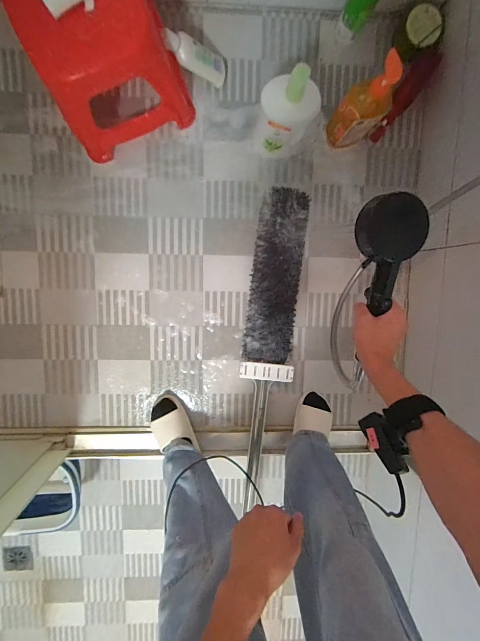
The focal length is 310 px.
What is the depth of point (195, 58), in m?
0.72
